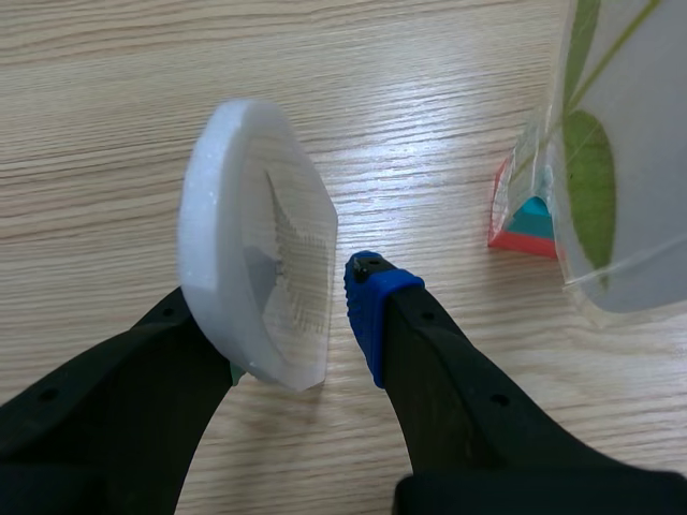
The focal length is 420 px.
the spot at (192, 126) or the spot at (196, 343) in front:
the spot at (196, 343)
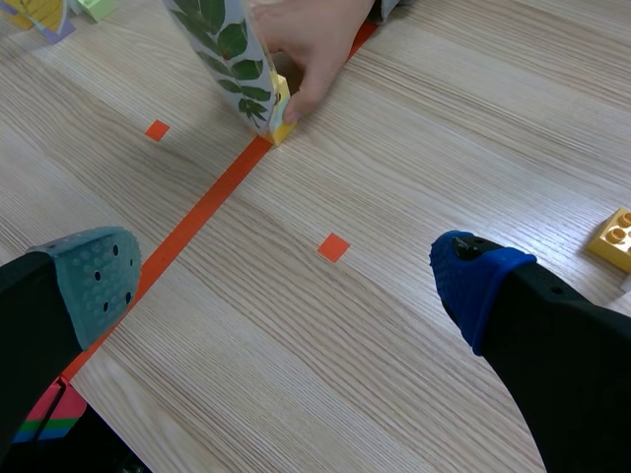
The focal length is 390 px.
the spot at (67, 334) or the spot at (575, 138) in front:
the spot at (67, 334)
